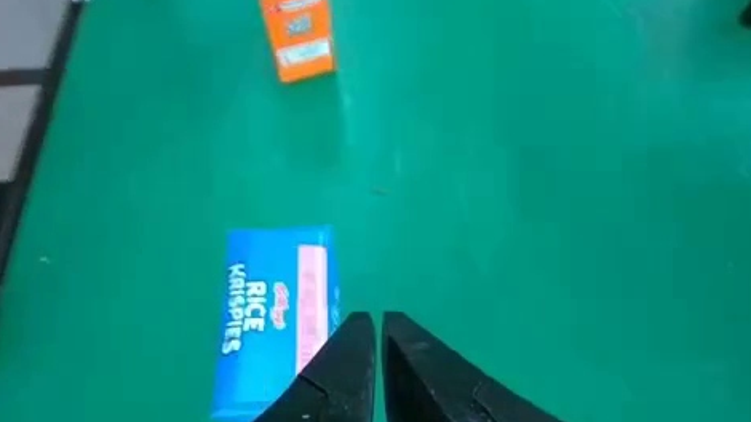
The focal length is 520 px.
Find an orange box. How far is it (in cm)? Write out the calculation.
Position in the image: (293, 7)
Opposite edges: (267, 25), (329, 15)
Size in pixels = sqrt((329 - 267)^2 + (25 - 15)^2) = 63 px
Real size: about 4.2 cm
Distance from the camera = focal length * real size / size in pixels = 520 * 4.2 / 63 = 34.7 cm
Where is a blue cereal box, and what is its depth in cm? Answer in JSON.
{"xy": [282, 312], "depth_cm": 18.5}
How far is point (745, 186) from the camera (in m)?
0.33
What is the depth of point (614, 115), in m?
0.36
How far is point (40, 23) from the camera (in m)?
1.78
